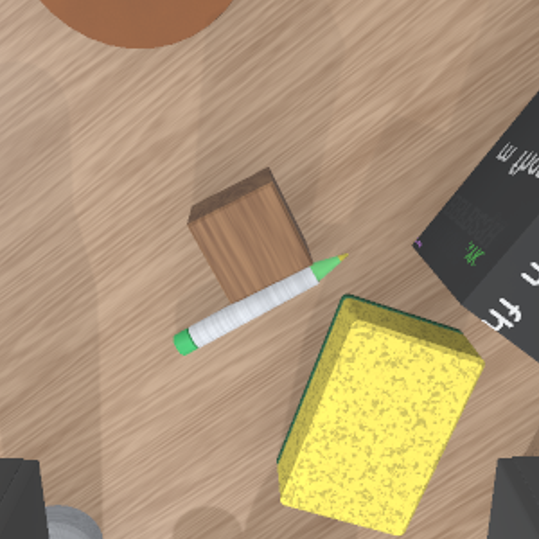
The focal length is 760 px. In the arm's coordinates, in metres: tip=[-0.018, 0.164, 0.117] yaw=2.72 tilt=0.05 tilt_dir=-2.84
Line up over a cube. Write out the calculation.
Cube: at (248, 236)
Spot straight below the gripper: (248, 207)
Gap right in the picture: about 0.000 m
Gap up in the picture: about -0.012 m
Picture right, in the arm's axes = (cos(yaw), sin(yaw)) = (cos(2.72), sin(2.72)) = (-0.912, 0.409)
Picture up, in the arm's axes = (-sin(yaw), cos(yaw)) = (-0.409, -0.912)
Move = gap right * picture right + gap up * picture up = 0.000 * (-0.912, 0.409) + (-0.012) * (-0.409, -0.912) = (0.005, 0.011) m
New position = tip + move = (-0.018, 0.164) + (0.005, 0.011) = (-0.013, 0.175) m
Length of the move = sqrt(0.005^2 + 0.011^2) = 0.012 m
Lined up before moving (within 0.02 m)? 0.012 < 0.02, so yes
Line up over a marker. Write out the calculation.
Marker: at (252, 306)
Spot straight below the gripper: (248, 207)
Gap right in the picture: about 0.002 m
Gap up in the picture: about -0.053 m
Picture right, in the arm's axes = (cos(yaw), sin(yaw)) = (cos(2.72), sin(2.72)) = (-0.912, 0.409)
Picture up, in the arm's axes = (-sin(yaw), cos(yaw)) = (-0.409, -0.912)
Move = gap right * picture right + gap up * picture up = 0.002 * (-0.912, 0.409) + (-0.053) * (-0.409, -0.912) = (0.020, 0.049) m
New position = tip + move = (-0.018, 0.164) + (0.020, 0.049) = (0.002, 0.213) m
Length of the move = sqrt(0.020^2 + 0.049^2) = 0.053 m
Lined up before moving (within 0.02 m)? 0.053 >= 0.02, so no
